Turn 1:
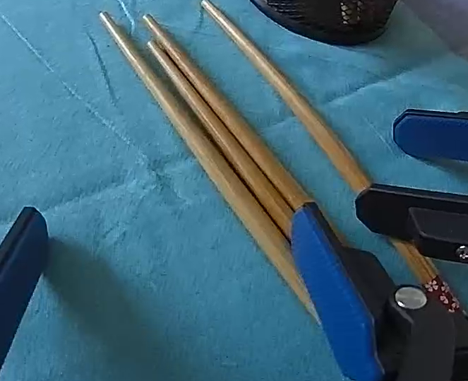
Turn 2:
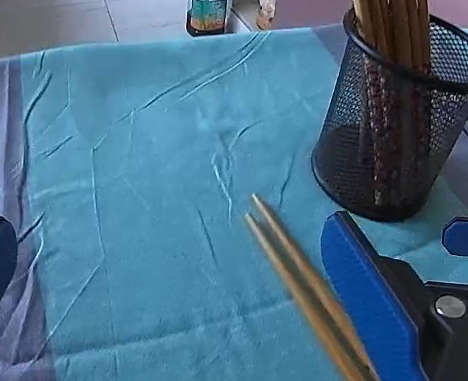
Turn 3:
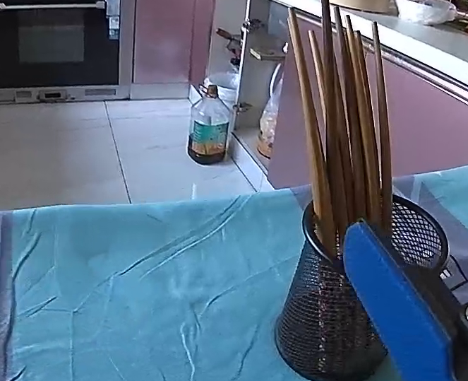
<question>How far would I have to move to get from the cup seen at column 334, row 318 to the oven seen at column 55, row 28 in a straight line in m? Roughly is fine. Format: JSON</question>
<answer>{"result_m": 2.20}</answer>
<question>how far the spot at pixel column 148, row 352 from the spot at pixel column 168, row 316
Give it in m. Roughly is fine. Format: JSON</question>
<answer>{"result_m": 0.03}</answer>
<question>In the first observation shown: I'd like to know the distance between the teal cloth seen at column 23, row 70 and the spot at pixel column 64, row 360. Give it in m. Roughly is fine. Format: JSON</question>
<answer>{"result_m": 0.10}</answer>
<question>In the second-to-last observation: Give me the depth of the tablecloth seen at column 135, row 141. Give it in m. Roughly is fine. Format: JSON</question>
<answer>{"result_m": 0.26}</answer>
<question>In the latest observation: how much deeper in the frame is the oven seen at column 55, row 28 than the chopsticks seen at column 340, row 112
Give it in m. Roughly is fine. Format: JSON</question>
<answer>{"result_m": 1.74}</answer>
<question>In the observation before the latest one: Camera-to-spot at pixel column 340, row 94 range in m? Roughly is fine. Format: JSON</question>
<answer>{"result_m": 0.22}</answer>
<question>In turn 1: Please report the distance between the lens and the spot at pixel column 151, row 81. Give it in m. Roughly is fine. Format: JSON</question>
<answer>{"result_m": 0.15}</answer>
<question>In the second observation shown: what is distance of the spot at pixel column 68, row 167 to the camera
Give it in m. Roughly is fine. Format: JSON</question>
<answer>{"result_m": 0.24}</answer>
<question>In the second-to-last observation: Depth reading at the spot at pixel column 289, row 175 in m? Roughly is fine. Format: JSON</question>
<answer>{"result_m": 0.26}</answer>
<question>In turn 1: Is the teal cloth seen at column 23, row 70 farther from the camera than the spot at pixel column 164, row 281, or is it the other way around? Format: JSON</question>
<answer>{"result": "teal cloth seen at column 23, row 70"}</answer>
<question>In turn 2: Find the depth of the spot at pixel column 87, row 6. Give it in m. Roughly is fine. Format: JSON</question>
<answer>{"result_m": 1.87}</answer>
